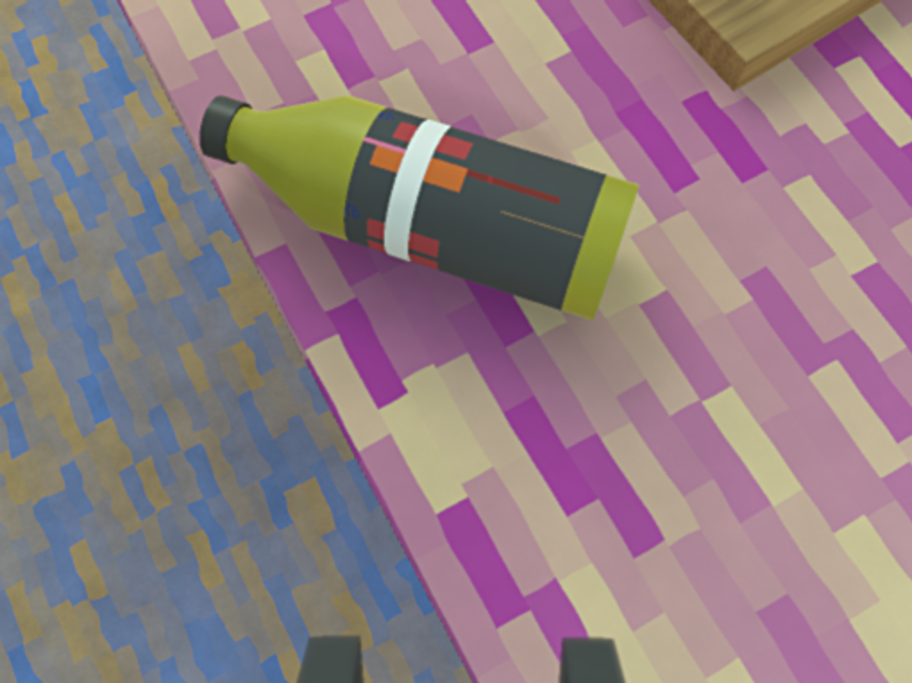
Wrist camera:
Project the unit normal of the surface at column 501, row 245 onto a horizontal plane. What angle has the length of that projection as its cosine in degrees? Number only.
41
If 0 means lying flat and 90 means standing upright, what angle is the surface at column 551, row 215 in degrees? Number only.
15
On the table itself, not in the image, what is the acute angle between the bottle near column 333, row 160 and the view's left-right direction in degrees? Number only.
20
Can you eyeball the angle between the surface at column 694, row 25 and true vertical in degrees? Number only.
0
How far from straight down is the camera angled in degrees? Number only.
21
